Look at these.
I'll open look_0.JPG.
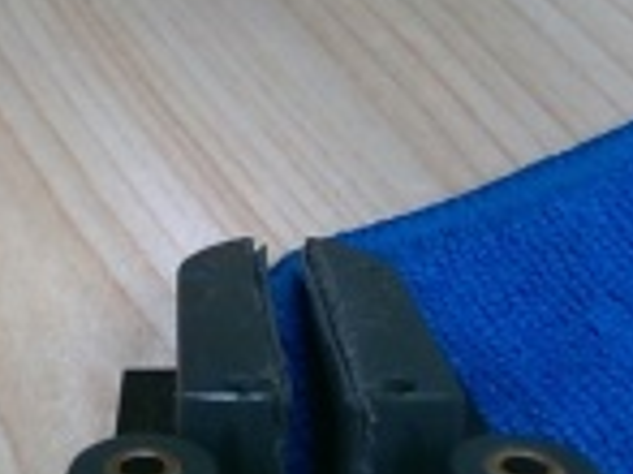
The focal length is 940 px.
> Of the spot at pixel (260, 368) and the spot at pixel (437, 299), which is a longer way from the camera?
spot at pixel (437, 299)
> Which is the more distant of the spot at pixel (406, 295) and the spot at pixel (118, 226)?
spot at pixel (118, 226)
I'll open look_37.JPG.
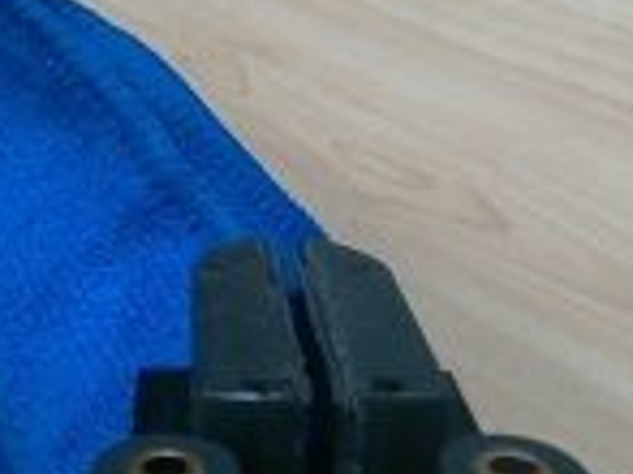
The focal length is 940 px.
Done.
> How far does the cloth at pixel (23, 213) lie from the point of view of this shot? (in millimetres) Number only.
131
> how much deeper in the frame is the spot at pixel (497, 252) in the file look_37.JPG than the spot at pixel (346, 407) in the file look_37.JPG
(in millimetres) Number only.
193
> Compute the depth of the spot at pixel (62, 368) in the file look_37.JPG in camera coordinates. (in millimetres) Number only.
116
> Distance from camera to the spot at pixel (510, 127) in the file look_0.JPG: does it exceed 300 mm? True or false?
False
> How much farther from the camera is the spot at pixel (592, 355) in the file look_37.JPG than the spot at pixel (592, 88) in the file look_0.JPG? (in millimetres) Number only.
93
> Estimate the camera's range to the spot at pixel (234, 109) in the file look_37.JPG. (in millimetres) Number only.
309
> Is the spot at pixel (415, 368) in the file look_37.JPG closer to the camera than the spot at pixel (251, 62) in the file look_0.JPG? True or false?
True
